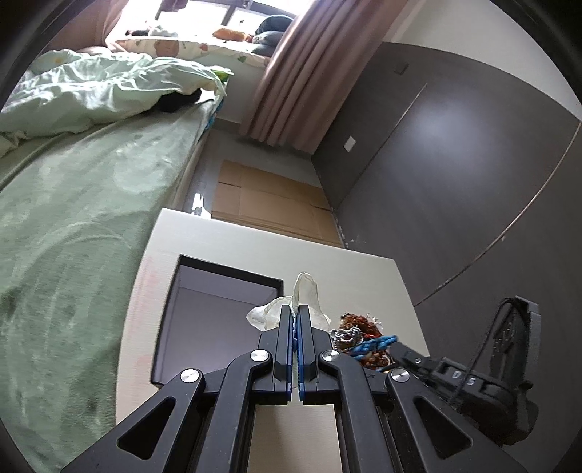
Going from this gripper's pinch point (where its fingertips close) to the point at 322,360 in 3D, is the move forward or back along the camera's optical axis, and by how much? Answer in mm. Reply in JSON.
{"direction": "back", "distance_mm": 53}

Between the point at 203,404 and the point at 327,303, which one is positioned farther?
the point at 327,303

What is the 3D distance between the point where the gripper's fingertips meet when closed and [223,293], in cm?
12.1

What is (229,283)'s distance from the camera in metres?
0.21

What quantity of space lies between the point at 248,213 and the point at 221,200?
14.2 centimetres

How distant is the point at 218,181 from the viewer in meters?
1.07

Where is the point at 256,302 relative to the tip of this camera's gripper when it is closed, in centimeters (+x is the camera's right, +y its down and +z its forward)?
(-4.0, 2.0, 11.3)

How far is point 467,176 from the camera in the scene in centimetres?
55.7

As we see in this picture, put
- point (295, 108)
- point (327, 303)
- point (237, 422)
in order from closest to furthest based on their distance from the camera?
1. point (237, 422)
2. point (327, 303)
3. point (295, 108)

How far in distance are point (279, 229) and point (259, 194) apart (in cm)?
24.8

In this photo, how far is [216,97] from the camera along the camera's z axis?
73.9cm

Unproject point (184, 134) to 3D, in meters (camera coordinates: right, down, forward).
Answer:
(-0.263, -0.290, 0.445)

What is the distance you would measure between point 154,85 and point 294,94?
104.0 centimetres

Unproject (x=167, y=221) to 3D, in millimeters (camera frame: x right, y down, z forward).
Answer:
(-166, -43, 264)

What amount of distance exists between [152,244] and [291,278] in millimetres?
184

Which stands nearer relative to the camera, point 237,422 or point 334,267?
point 237,422

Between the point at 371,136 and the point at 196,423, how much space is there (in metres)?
1.29

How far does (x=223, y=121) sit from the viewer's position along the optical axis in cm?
137.1

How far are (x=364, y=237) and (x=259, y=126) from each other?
1014 millimetres

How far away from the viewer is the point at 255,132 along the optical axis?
137.8cm

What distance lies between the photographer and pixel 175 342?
0.591ft

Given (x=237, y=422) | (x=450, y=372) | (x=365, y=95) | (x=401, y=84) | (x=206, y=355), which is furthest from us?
(x=365, y=95)

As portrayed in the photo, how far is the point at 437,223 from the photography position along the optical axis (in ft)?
2.20

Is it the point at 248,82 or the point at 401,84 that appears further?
the point at 248,82

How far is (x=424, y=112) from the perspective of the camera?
28.33 inches

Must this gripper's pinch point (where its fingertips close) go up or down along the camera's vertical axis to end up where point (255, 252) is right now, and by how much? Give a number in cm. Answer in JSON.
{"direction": "up", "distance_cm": 3.6}

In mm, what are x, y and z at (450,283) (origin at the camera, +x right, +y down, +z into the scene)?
(510, 100, 592)
